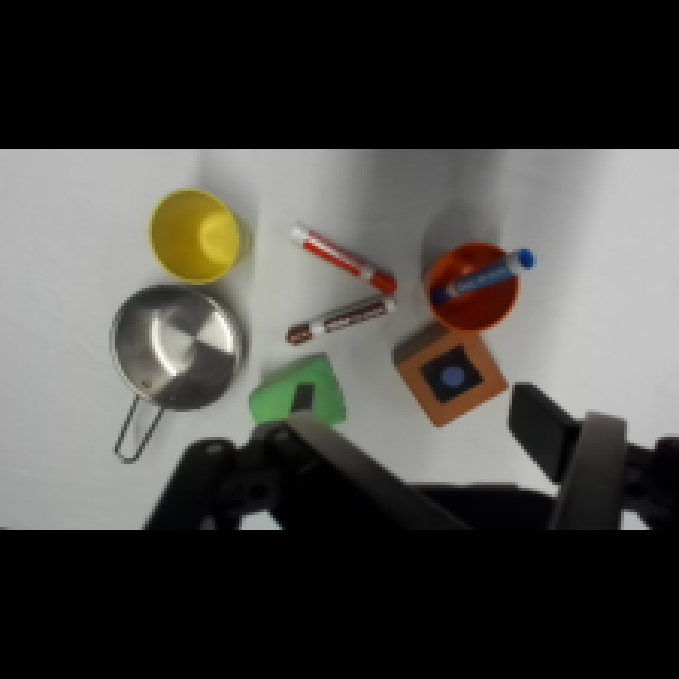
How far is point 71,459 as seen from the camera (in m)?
0.48

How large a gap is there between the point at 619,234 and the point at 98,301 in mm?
584

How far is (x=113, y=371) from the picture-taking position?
1.470 feet

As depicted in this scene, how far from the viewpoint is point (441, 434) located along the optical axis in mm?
450

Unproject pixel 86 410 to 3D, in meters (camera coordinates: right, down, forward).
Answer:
(-0.321, 0.084, 0.462)

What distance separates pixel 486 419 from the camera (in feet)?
1.45

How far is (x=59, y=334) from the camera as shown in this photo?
0.44 meters

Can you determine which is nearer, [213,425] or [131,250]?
[131,250]

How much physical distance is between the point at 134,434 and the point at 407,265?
0.40 meters

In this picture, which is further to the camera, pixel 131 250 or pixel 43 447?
pixel 43 447

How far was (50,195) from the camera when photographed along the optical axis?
0.40 m

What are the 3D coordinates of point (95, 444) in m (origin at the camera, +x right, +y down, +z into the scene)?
(-0.316, 0.129, 0.472)

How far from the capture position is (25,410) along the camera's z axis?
1.528 ft

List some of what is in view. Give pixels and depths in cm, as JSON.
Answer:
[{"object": "block", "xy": [450, 374], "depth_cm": 39.1}, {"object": "shiny steel pan", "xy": [177, 347], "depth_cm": 43.5}, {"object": "orange cup", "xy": [483, 307], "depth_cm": 36.8}]

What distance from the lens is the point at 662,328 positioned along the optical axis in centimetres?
41.0

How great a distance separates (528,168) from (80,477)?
656 mm

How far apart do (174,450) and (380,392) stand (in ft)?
0.90
